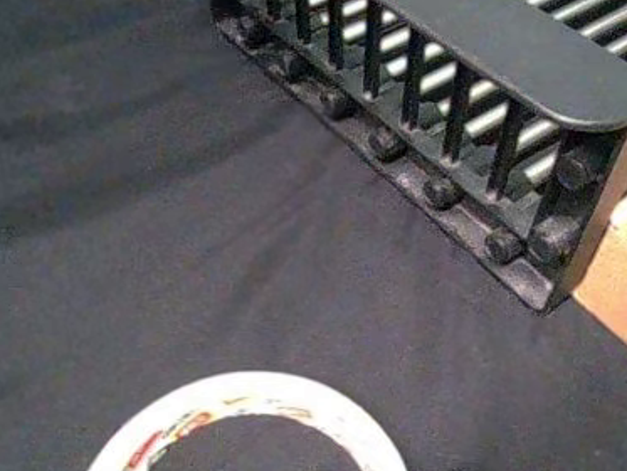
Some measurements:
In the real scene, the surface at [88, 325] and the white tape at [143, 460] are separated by 57 millimeters, point to point.
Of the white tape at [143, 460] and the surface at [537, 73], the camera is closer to the surface at [537, 73].
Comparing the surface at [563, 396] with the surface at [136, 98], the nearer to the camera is the surface at [563, 396].
